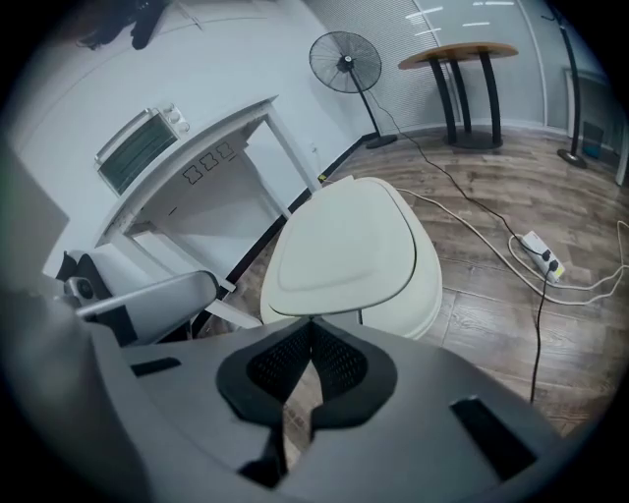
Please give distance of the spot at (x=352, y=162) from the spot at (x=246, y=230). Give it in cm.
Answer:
132 cm
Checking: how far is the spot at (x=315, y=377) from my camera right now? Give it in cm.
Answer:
40 cm
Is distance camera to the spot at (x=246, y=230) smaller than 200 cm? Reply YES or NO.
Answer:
YES
